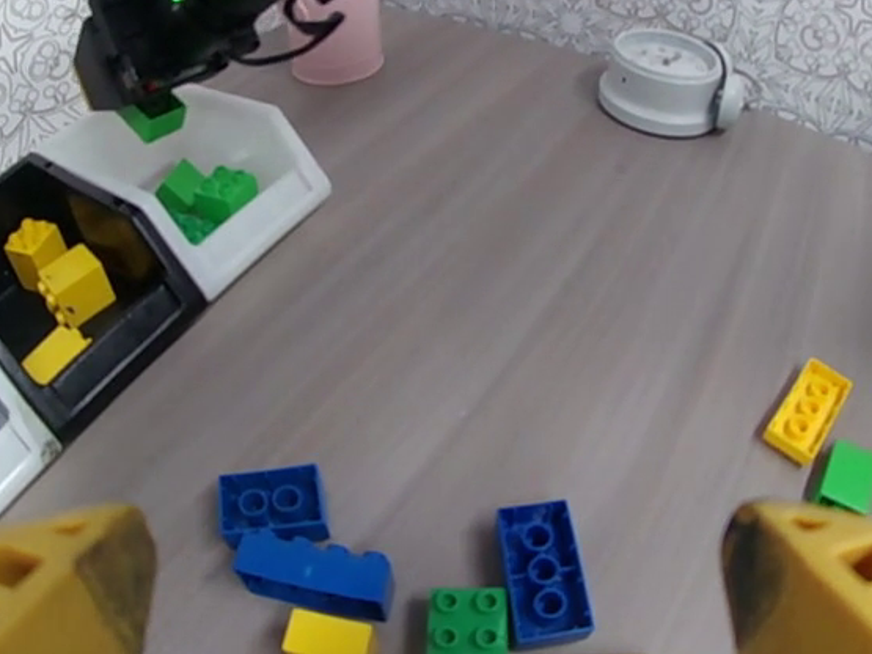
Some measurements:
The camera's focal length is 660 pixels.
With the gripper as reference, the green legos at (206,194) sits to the left.
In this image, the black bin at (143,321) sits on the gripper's left.
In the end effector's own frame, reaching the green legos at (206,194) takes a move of 144 millimeters to the left, 82 millimeters down and 321 millimeters forward.
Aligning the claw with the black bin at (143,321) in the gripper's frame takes 155 millimeters to the left and 111 millimeters down.
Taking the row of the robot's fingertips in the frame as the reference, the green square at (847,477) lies above it.
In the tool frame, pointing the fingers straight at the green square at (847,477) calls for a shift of 213 millimeters to the right and 146 millimeters down.
